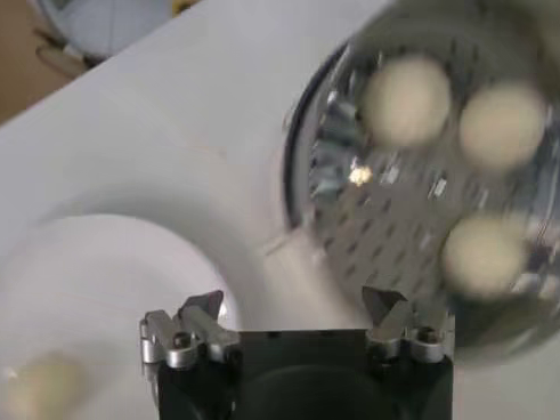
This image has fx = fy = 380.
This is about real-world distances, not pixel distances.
What distance separates the spot at pixel (282, 363) from the spot at pixel (7, 340)? -> I'd say 440 mm.
How far from the camera would you say the spot at pixel (289, 376) is? -> About 134 mm.
From this vantage point, how far off is the spot at pixel (7, 340)? -> Around 434 mm.
Of the spot at pixel (282, 363) and the spot at pixel (118, 219), which has the smaller depth? -> The spot at pixel (282, 363) is closest.
What depth does the camera see the spot at pixel (536, 269) at? -> Around 356 mm.
Range to the spot at pixel (354, 112)? -> About 340 mm.
